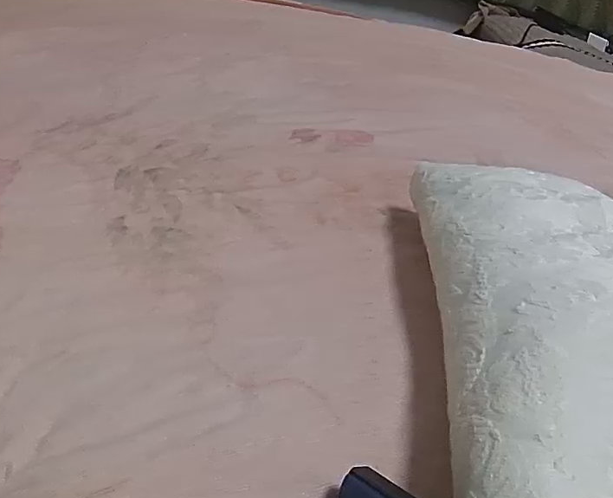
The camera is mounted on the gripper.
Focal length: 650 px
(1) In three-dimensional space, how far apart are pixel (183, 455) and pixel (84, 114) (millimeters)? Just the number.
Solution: 233
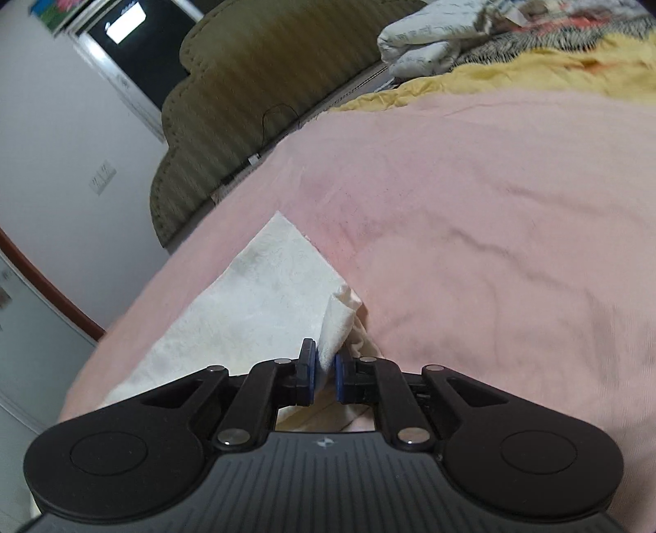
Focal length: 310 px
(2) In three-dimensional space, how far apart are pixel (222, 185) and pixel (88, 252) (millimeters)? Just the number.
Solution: 918
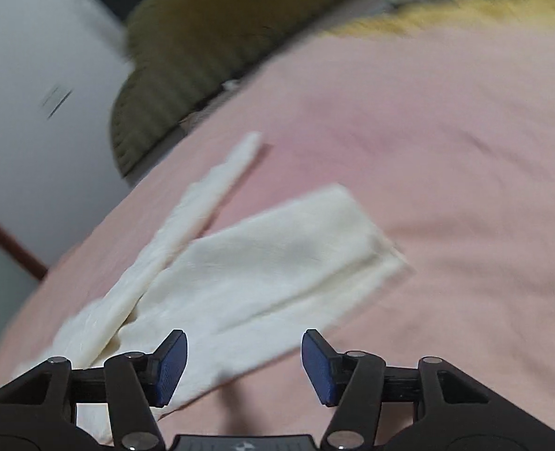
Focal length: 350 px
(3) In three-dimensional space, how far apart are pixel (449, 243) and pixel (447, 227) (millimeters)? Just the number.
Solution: 14
